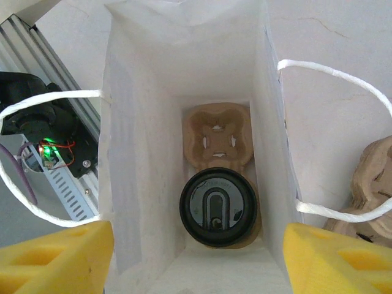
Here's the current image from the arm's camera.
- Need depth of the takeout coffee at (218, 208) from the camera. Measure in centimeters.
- The takeout coffee at (218, 208) sits about 26.2 centimeters away.
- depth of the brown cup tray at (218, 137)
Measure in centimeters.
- Roughly 38.0 centimeters.
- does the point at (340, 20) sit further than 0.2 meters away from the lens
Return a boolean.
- true
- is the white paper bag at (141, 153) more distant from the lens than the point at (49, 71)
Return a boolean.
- false
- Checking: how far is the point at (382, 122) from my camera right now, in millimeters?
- 371 millimeters or so.
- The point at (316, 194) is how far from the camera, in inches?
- It's about 14.5 inches away.
